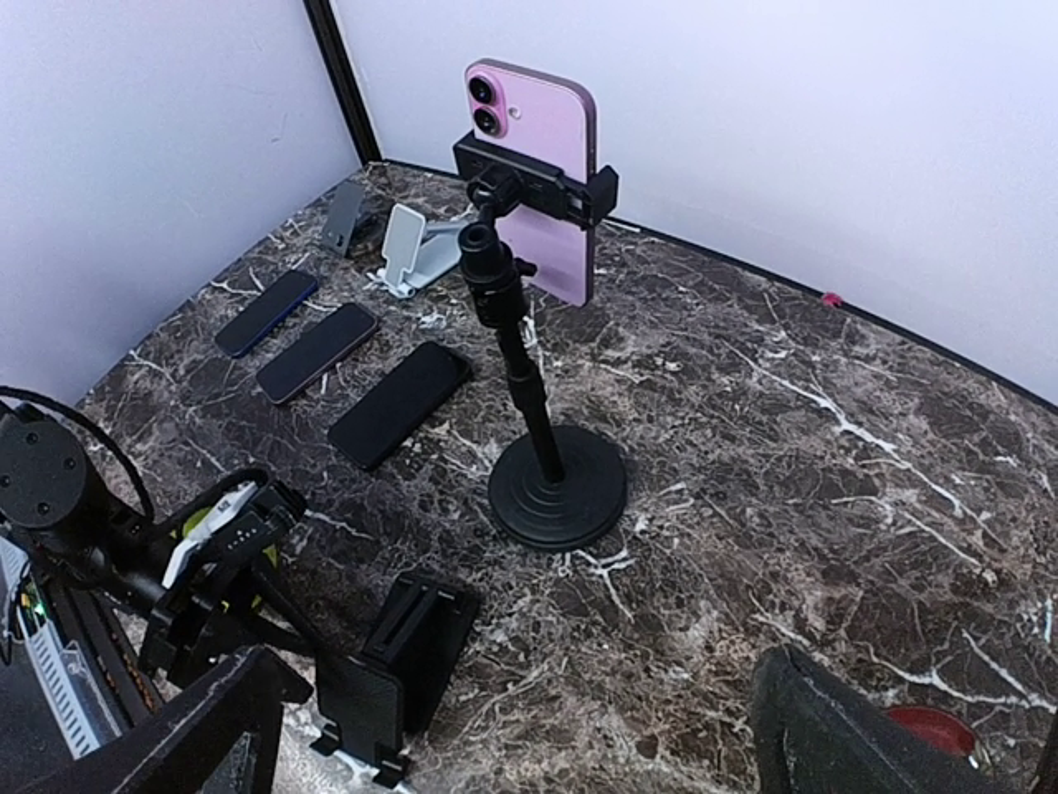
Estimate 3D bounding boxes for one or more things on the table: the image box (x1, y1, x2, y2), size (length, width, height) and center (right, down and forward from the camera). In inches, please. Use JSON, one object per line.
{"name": "black phone holder", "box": [455, 134, 627, 552], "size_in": [4.1, 4.0, 10.8], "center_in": [0.2, -0.2, 13.7]}

